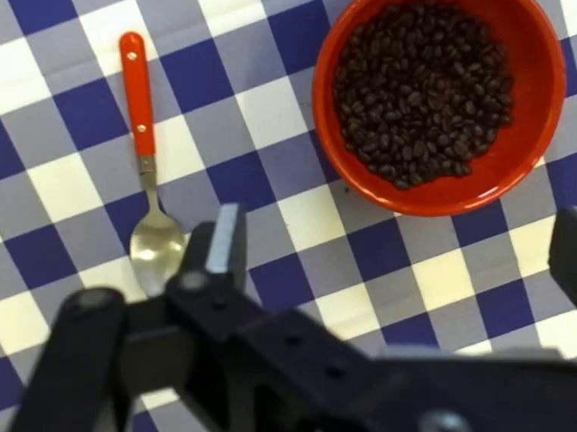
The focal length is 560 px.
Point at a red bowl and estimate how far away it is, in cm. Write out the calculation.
Position in the image: (538, 71)
Endpoints: (326, 156), (551, 24)
Span in pixels = sqrt((551 - 326)**2 + (156 - 24)**2) = 261 px
True span ~ 16.3 cm
Depth = focal length * true span / span in pixels = 560 * 16.3 / 261 = 35.0 cm
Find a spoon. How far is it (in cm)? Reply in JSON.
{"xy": [146, 151], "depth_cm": 40.4}
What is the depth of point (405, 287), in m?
0.448
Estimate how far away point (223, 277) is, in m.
0.116
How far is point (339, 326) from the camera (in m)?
0.453
